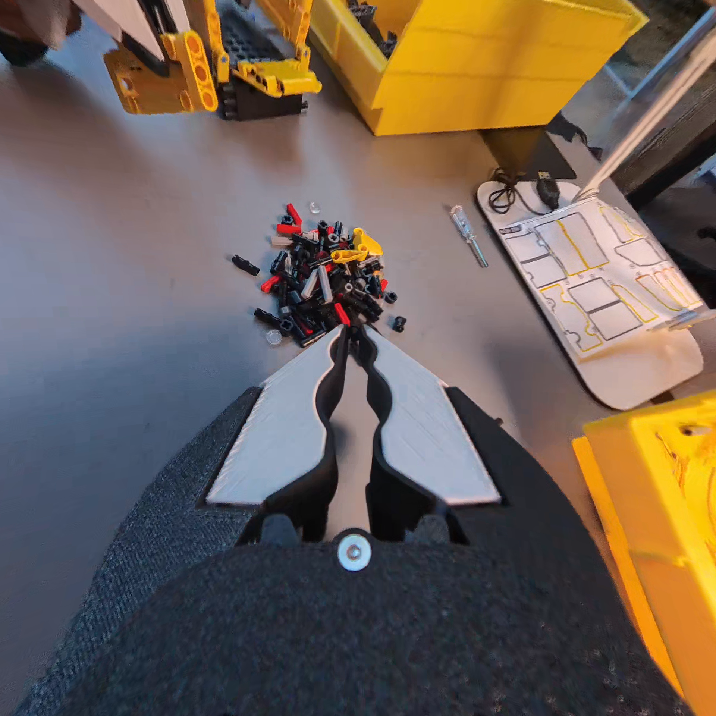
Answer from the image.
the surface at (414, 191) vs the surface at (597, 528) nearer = The surface at (597, 528)
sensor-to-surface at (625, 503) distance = 15.3 cm
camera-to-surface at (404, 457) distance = 7.2 cm
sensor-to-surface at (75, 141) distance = 18.0 cm
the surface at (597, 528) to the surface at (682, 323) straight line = 19.1 cm
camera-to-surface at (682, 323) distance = 24.7 cm
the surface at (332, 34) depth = 23.6 cm
